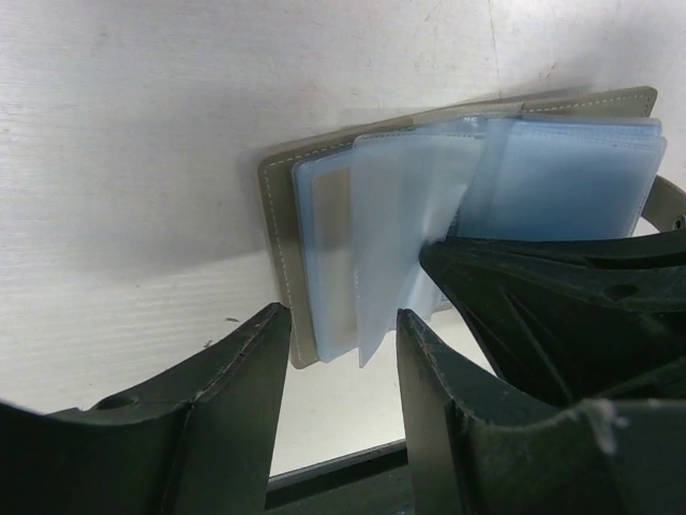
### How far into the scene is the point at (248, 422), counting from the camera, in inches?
Close to 3.8 in.

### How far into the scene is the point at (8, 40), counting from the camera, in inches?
Close to 4.3 in.

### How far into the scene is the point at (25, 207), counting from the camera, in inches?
Close to 5.2 in.

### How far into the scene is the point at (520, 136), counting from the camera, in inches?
Close to 6.6 in.

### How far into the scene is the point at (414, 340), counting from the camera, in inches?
Close to 4.3 in.

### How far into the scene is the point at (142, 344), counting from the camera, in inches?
Close to 6.9 in.

